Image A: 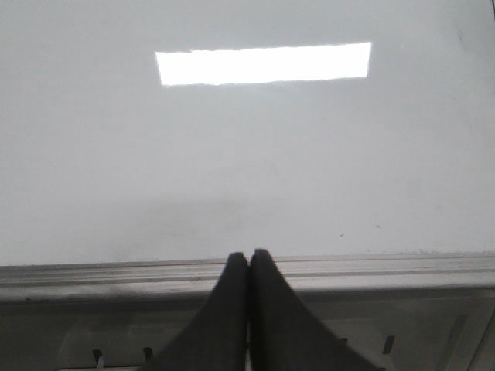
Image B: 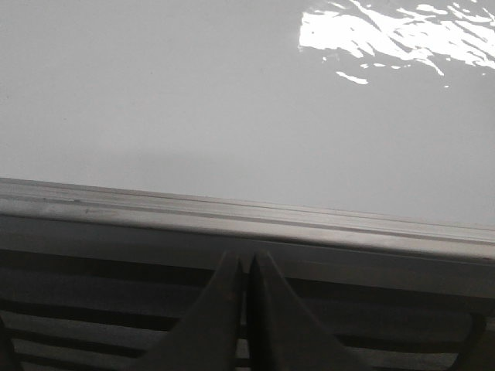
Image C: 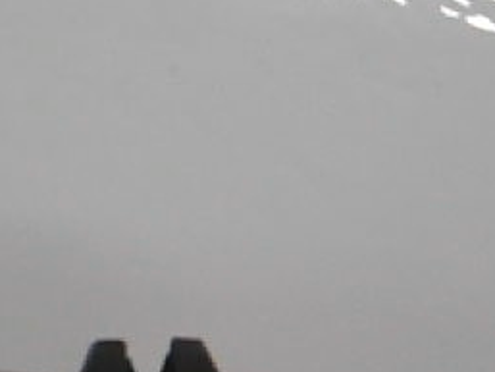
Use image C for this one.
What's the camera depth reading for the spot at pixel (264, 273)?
228 millimeters

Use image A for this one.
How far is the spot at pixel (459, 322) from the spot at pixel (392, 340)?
53 millimeters

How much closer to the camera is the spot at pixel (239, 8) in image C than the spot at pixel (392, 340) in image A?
76 millimeters

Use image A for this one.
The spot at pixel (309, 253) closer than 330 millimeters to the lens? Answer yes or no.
yes

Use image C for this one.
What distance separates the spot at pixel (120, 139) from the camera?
229 millimeters

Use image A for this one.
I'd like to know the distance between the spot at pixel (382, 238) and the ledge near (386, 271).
18 millimeters

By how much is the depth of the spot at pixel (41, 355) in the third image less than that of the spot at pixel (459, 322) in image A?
75 millimeters

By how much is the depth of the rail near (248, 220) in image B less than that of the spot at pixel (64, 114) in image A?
32 millimeters

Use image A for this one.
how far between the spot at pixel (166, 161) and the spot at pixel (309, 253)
101 millimeters

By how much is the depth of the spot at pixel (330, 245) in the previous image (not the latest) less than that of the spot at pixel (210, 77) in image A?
42 millimeters

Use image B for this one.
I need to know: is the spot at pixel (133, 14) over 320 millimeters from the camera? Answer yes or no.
no

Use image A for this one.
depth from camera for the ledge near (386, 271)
213 millimeters

